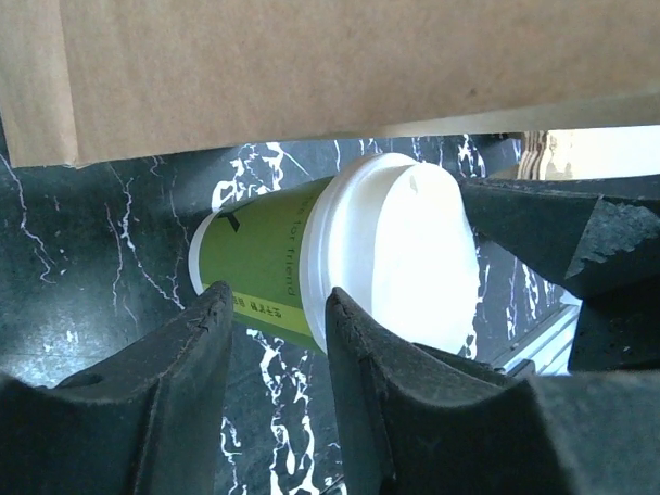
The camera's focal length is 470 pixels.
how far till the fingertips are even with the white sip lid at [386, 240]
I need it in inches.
0.7 inches
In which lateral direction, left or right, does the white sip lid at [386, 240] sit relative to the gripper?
right
